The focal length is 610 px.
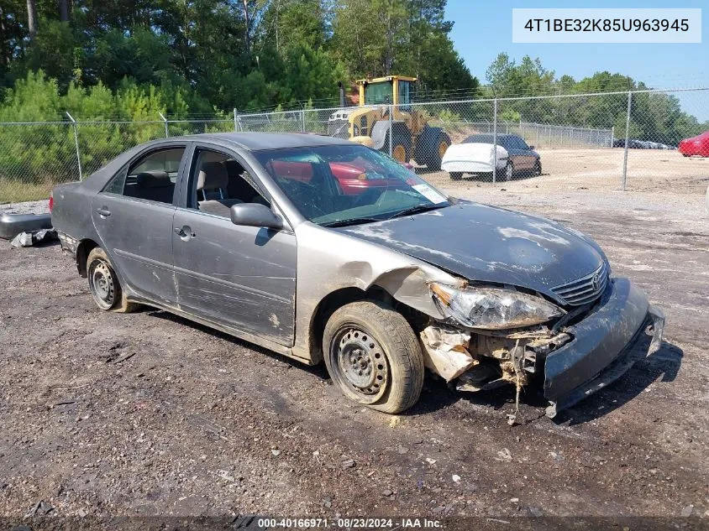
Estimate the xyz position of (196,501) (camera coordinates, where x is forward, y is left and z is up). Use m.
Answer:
(2.77, 0.72, -1.08)

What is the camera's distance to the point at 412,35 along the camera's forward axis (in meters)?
49.8

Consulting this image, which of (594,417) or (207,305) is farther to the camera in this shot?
(207,305)

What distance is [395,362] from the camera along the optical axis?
3.31 meters

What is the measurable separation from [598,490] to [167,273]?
3.26m

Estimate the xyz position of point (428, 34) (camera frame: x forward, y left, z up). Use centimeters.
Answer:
(4950, -608, 1888)

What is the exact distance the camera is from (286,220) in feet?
12.5

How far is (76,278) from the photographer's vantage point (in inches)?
274

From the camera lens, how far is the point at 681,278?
6135mm

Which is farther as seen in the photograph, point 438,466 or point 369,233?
point 369,233

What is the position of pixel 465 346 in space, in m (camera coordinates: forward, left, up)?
(3.18, -0.58, -0.42)

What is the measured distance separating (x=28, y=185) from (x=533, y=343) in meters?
16.3

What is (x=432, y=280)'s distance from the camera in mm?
3174

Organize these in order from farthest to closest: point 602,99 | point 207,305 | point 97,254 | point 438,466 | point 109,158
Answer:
point 602,99 > point 109,158 > point 97,254 > point 207,305 > point 438,466

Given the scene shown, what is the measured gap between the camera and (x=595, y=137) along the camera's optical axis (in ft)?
115

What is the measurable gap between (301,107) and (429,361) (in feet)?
96.6

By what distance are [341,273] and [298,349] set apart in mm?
648

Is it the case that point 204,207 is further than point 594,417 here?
Yes

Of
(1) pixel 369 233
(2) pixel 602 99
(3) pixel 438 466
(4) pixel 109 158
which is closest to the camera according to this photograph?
(3) pixel 438 466

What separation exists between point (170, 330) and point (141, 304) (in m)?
0.57

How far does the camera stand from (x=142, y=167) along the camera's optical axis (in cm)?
519

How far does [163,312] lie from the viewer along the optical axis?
558 cm

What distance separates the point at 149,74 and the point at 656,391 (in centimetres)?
2542
